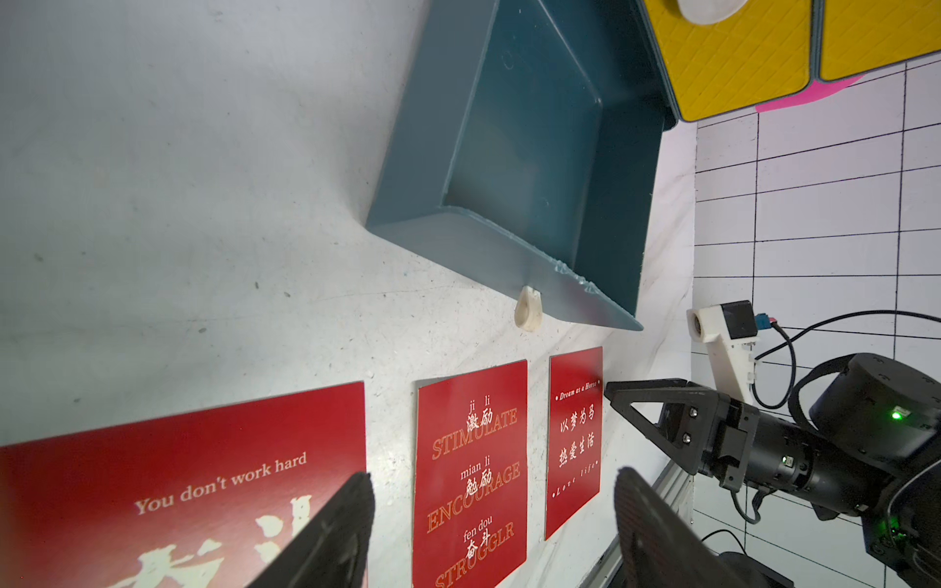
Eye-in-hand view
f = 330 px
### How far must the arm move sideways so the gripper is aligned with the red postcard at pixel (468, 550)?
1.0 centimeters to the left

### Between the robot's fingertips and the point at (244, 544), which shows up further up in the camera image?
the robot's fingertips

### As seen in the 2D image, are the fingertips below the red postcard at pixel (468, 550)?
no

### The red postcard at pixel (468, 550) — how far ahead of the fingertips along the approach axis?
5.4 centimeters

